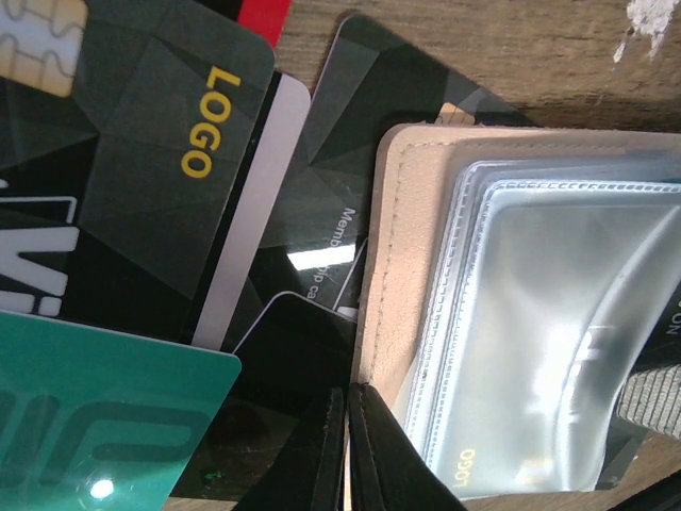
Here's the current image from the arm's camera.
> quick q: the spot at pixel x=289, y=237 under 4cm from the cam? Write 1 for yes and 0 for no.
0
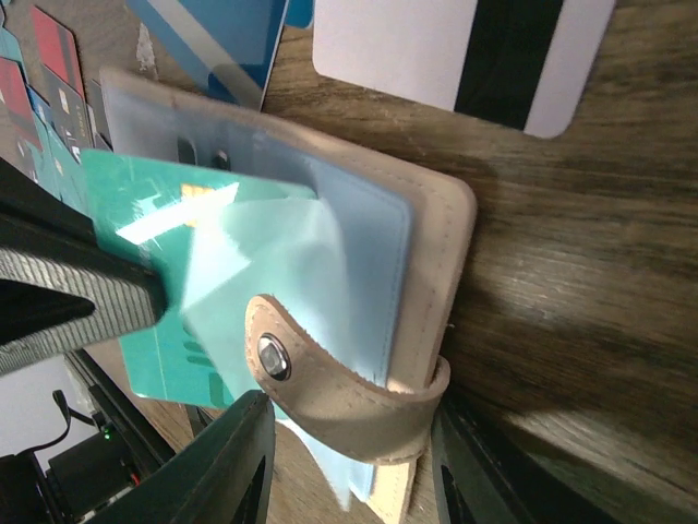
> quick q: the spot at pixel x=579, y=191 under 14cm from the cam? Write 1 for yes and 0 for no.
1
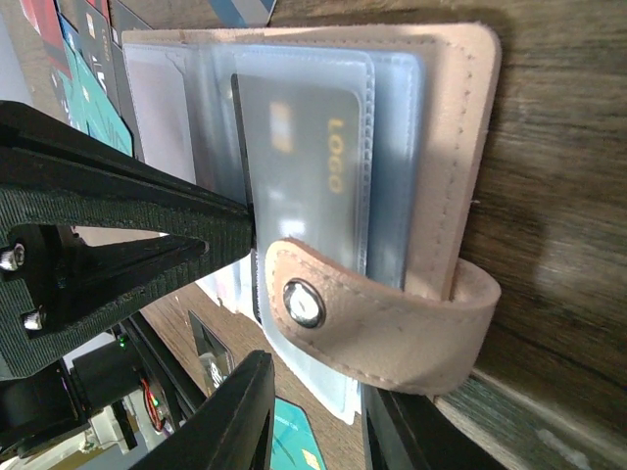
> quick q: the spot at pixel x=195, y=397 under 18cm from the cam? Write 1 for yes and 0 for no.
0
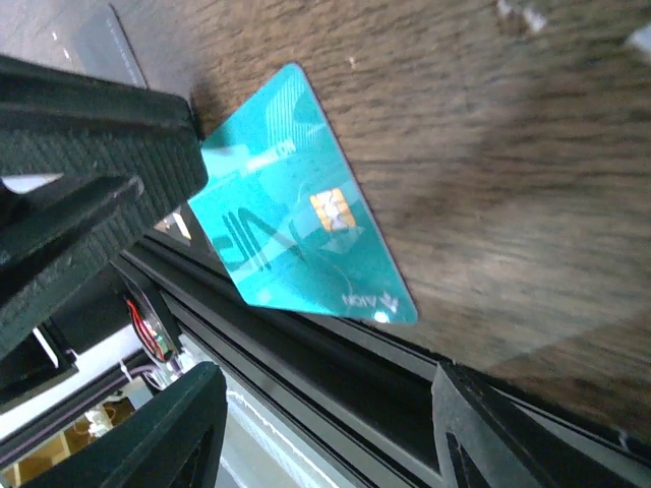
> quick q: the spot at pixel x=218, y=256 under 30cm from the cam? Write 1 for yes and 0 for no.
1
